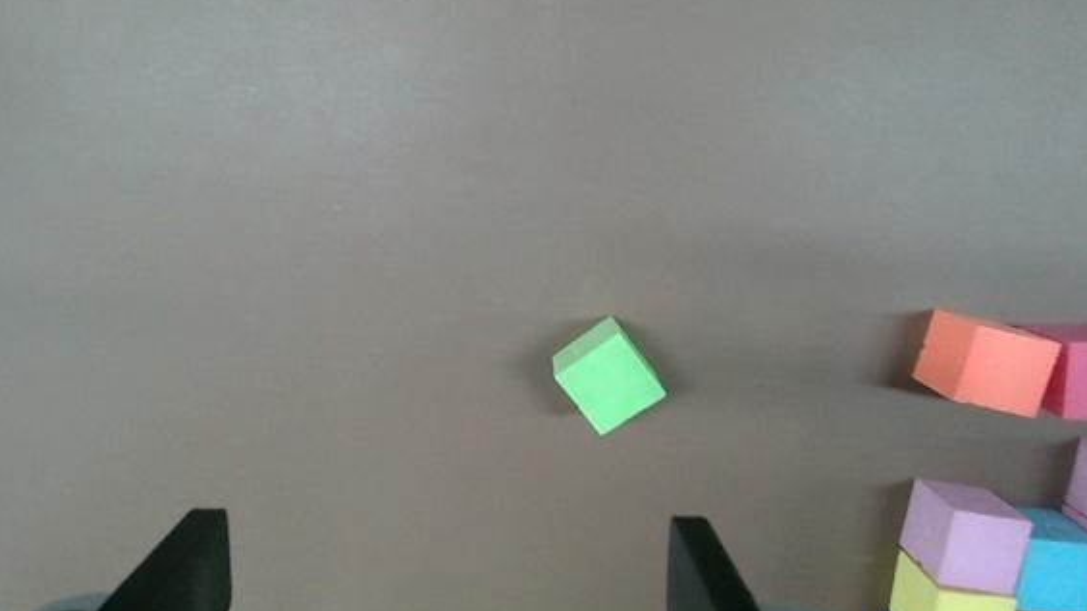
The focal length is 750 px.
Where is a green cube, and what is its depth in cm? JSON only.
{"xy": [604, 374], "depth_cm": 56.0}
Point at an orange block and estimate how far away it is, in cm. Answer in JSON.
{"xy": [978, 361], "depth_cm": 54.3}
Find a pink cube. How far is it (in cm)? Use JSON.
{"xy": [964, 534], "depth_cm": 56.7}
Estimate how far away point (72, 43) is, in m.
0.602
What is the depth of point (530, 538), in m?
0.650
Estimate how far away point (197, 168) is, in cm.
61.3
